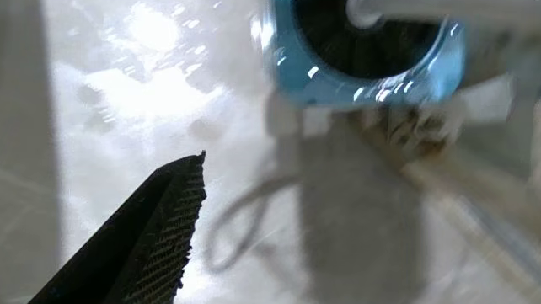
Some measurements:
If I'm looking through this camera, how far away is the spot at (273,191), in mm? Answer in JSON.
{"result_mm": 477}
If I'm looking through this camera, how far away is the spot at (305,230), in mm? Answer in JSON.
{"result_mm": 485}
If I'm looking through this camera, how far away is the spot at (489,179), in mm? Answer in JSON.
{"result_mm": 284}
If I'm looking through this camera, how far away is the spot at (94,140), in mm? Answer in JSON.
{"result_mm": 461}
